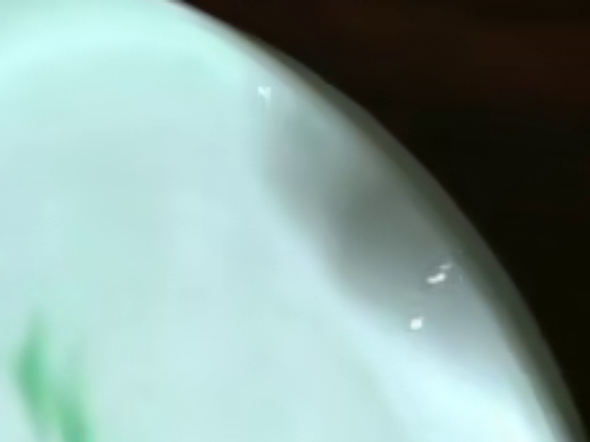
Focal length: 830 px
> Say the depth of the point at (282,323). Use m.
Its depth is about 0.149 m.
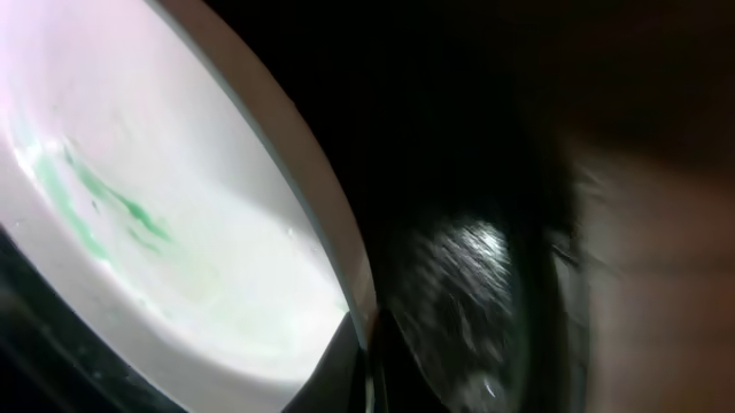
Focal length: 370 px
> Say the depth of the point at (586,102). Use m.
Its depth is about 0.091 m.
